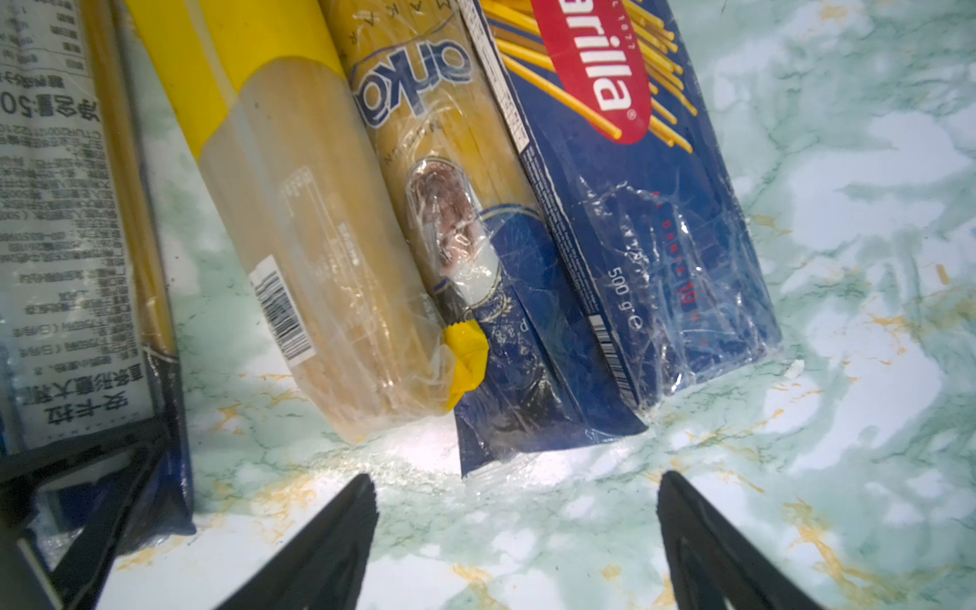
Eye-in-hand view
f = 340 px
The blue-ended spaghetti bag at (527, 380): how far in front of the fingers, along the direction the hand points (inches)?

About 1.5 inches, forward only.

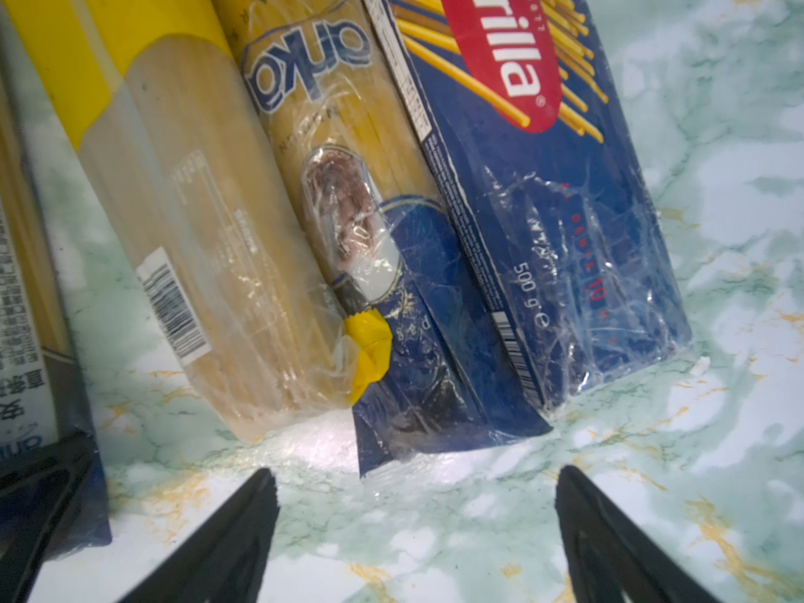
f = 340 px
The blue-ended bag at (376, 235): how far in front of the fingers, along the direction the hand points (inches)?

About 2.2 inches, forward only.

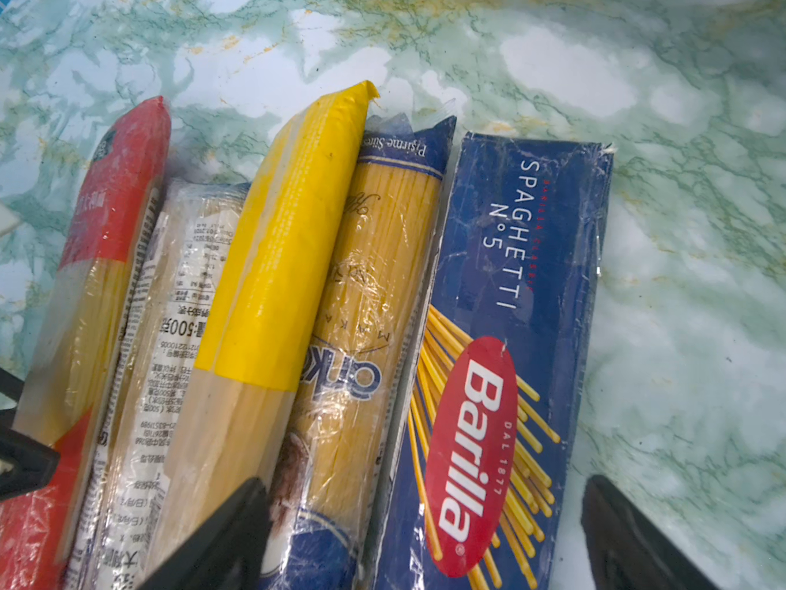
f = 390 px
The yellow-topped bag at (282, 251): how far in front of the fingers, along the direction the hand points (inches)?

About 4.0 inches, forward only.

